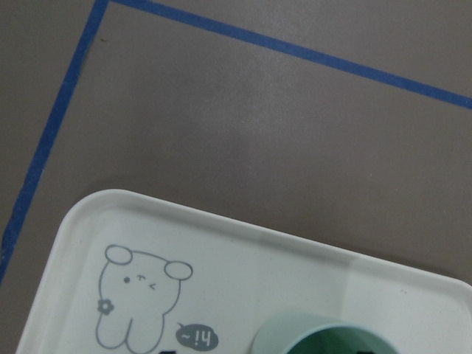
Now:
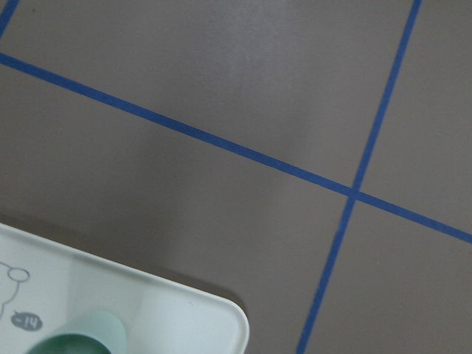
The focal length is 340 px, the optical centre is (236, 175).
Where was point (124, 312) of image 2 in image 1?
[322, 310]
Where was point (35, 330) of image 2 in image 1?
[209, 349]
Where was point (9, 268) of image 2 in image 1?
[165, 263]
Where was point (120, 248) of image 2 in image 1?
[301, 224]
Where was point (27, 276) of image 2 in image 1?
[190, 271]
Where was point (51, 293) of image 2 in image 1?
[224, 293]
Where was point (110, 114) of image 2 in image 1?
[262, 58]
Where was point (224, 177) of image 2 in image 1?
[410, 123]
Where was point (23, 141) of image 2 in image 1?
[163, 97]
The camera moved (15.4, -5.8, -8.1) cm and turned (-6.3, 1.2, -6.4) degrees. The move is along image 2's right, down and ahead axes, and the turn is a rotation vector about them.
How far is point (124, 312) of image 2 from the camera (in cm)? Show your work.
In image 1: (322, 310)
Lens distortion: small
With the camera's turn undone = (322, 310) rotated by (6.3, -1.2, 6.4) degrees = (299, 276)
Disparity in x = 299 − 124 = 175 px
Pixels from centre = 299 − 236 = 63 px
Depth = (focal length × move right − pixels from centre × move ahead) / disparity = (340 × 15.4 − 63 × (-8.1)) / 175 = (5236 − (-510.3)) / 175 = 5746.3 / 175 = 32.8 cm
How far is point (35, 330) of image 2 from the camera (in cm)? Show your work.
In image 1: (209, 349)
Lens distortion: small
With the camera's turn undone = (209, 349) rotated by (6.3, -1.2, 6.4) degrees = (187, 300)
Disparity in x = 187 − 35 = 152 px
Pixels from centre = 187 − 236 = -49 px
Depth = (focal length × move right − pixels from centre × move ahead) / disparity = (340 × 15.4 − (-49) × (-8.1)) / 152 = (5236 − 396.9) / 152 = 4839.1 / 152 = 31.8 cm
